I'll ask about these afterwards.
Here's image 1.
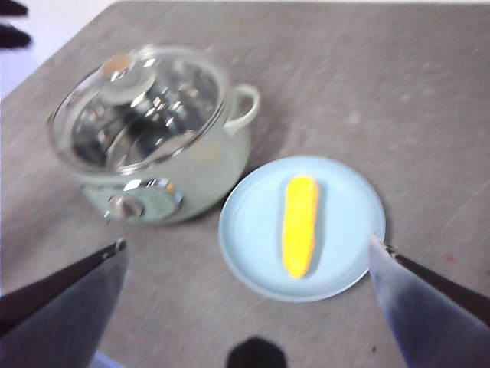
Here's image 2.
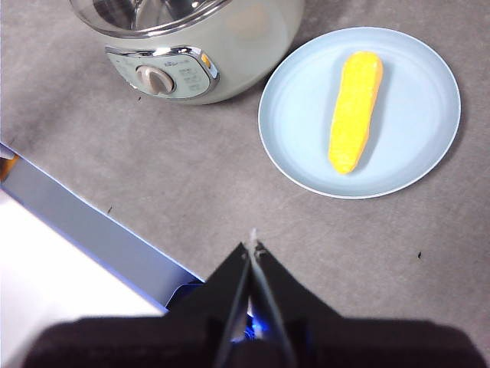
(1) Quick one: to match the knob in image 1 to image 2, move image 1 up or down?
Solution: up
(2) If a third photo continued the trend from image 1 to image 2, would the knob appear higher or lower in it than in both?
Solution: higher
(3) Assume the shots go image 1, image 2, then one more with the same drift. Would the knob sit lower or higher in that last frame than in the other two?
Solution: higher
